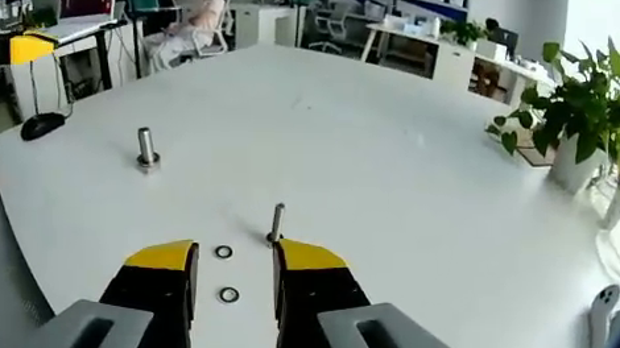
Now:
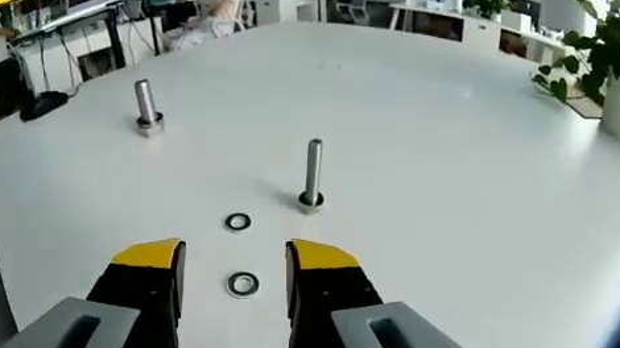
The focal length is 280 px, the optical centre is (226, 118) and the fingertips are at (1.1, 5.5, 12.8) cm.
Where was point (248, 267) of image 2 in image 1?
[232, 284]
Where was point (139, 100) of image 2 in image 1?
[140, 144]
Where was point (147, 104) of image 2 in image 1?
[147, 148]
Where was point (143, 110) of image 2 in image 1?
[143, 151]
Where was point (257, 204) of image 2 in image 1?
[237, 238]
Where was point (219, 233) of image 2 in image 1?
[210, 260]
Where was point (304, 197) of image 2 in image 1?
[270, 237]
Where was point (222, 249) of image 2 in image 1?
[212, 272]
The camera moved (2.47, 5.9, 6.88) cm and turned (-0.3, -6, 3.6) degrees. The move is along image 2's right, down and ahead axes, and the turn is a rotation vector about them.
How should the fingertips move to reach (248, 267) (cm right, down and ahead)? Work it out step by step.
Same point in image 1: (232, 284)
Lens distortion: significant, but it mostly cancels in the depth
Corrected for the turn = (232, 284) rotated by (0.3, 6, -3.6) degrees = (272, 282)
Shift in x = 272 - 248 = 24 px
Pixels from centre = 272 - 226 = 46 px
Depth = (focal length × move right - pixels from centre × move ahead) / shift = (280 × 2.47 - 46 × 6.88) / 24 = (691.6 - 316.48) / 24 = 375.12 / 24 = 15.6 cm
Right of the camera ≈ 1.4 cm
Down from the camera ≈ 9.3 cm
From the fingertips = (right, down, depth) - fingertips = (1.4, 9.3, 15.6) - (1.1, 5.5, 12.8) = (0.3, 3.8, 2.8) cm
Between the fingers? no
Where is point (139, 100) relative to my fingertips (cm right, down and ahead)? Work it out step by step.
Same point in image 1: (140, 144)
Lens distortion: small
Corrected for the turn = (140, 144) rotated by (0.3, 6, -3.6) degrees = (173, 146)
Shift in y = 146 - 100 = 46 px
Pixels from centre = 146 - 118 = 28 px
Depth = (focal length × move down - pixels from centre × move ahead) / shift = (280 × 5.9 - 28 × 6.88) / 46 = (1652 - 192.64) / 46 = 1459.36 / 46 = 31.7 cm
Right of the camera ≈ -10.2 cm
Down from the camera ≈ -2.0 cm
From the fingertips = (right, down, depth) - fingertips = (-10.2, -2.0, 31.7) - (1.1, 5.5, 12.8) = (-11.3, -7.5, 18.9) cm
Between the fingers? no
